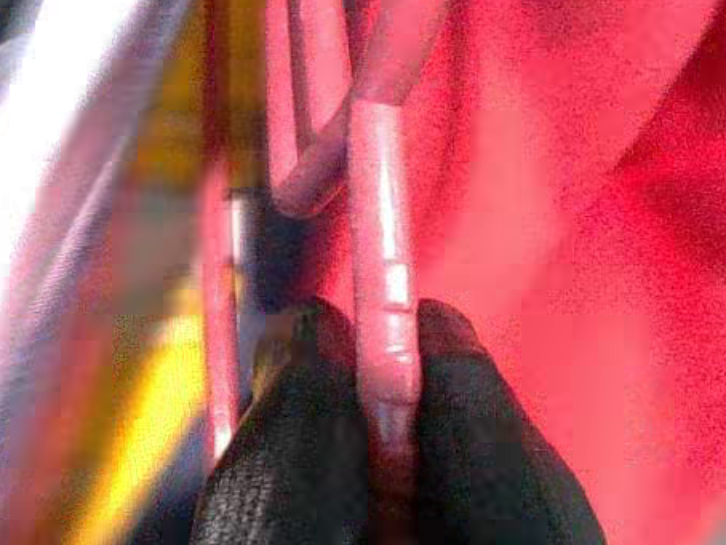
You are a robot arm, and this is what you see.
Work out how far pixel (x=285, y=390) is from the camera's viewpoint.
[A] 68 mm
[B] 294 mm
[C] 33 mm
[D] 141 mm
A
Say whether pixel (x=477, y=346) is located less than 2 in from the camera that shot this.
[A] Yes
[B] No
B
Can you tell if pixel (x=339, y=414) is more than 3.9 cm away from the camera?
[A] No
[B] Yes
B
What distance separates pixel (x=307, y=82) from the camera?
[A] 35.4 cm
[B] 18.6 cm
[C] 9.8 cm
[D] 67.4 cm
C
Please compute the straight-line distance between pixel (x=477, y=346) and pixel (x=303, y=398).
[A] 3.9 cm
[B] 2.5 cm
B
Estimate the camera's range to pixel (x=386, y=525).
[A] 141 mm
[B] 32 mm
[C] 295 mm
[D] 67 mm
D
